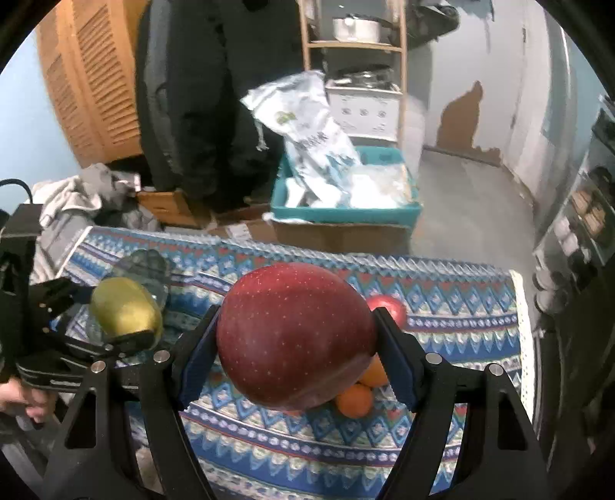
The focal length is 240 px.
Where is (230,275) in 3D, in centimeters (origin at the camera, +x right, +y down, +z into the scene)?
(-11.4, 4.6, 39.4)

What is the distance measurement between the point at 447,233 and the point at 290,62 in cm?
89.3

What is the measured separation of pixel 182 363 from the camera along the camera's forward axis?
0.068 m

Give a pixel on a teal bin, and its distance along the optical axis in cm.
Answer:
[346, 212], 51.1 cm

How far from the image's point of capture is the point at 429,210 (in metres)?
0.982

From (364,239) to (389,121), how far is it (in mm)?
377

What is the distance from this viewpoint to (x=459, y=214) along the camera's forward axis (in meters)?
0.945

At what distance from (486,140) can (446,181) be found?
0.586 meters

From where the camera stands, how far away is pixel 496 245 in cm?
80.0

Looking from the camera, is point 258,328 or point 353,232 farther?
point 353,232

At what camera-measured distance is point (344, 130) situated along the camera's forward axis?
2.186ft

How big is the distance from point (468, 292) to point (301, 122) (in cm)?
51.9

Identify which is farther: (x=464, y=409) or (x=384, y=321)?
(x=464, y=409)

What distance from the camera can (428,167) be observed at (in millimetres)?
1218

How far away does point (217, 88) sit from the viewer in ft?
1.525

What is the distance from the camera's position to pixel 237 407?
267mm

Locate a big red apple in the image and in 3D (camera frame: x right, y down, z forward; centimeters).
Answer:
[296, 339], at (0.0, 3.1, 7.7)

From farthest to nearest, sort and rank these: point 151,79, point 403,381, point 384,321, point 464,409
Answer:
point 151,79
point 464,409
point 384,321
point 403,381

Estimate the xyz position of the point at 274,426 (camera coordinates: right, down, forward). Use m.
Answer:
(-0.030, 0.235, 0.248)

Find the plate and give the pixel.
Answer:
(148,265)
